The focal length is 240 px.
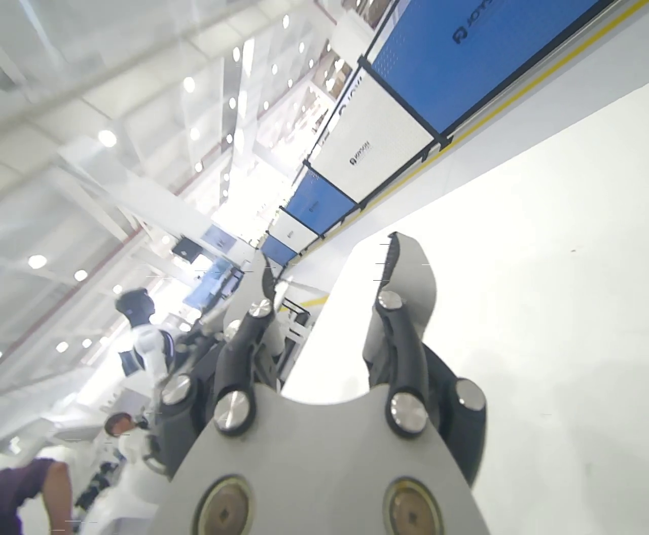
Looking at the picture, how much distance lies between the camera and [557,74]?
4.592 feet

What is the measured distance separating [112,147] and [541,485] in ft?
25.277

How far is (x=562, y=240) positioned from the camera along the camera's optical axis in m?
0.244

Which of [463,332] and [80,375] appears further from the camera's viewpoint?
[80,375]

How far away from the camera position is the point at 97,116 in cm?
467.0

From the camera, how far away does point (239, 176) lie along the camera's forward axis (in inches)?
298.91

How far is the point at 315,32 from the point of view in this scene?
758.3 centimetres

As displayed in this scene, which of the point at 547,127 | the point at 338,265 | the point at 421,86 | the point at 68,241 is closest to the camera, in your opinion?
the point at 547,127

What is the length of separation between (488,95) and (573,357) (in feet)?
7.764

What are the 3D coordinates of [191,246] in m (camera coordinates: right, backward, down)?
(-3.126, -5.185, -0.195)

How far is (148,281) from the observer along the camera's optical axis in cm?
717.7

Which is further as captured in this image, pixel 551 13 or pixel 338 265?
pixel 338 265

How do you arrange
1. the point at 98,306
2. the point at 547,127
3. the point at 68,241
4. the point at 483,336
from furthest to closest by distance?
the point at 98,306 > the point at 68,241 > the point at 547,127 > the point at 483,336

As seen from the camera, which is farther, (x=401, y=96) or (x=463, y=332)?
(x=401, y=96)

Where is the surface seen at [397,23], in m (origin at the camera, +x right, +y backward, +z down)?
(0.509, -1.693, -1.722)

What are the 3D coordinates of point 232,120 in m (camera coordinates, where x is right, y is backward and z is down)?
(-3.118, -7.376, -4.387)

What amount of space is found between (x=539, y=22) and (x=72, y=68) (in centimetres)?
754.3

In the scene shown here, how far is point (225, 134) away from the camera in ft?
24.711

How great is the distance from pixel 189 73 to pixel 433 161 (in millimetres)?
6404

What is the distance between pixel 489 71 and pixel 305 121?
23.066ft

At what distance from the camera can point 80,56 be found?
4489 mm

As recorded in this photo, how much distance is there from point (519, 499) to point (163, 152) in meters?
8.472

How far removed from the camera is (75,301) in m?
6.089
